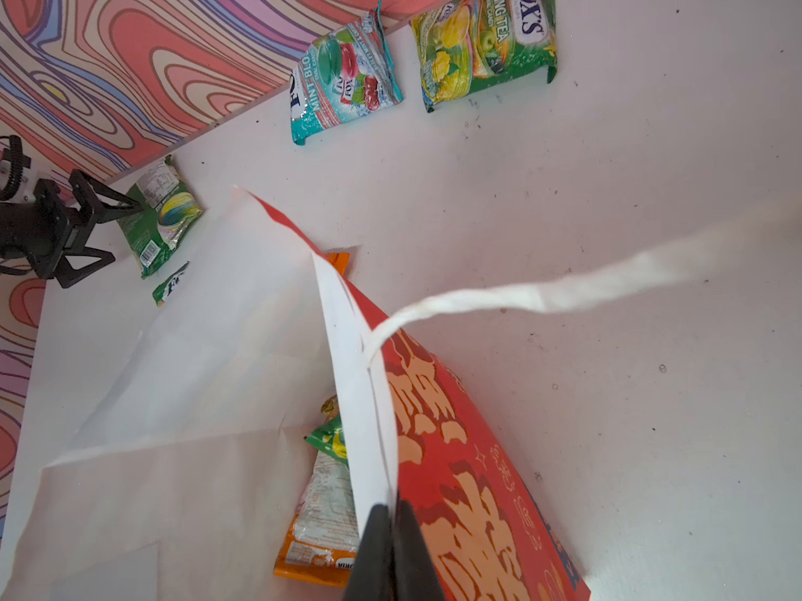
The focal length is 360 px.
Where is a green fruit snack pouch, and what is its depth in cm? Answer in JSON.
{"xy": [486, 43], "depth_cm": 36.4}
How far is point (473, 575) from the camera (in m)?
0.105
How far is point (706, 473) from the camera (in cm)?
25.4
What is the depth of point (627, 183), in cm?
31.8
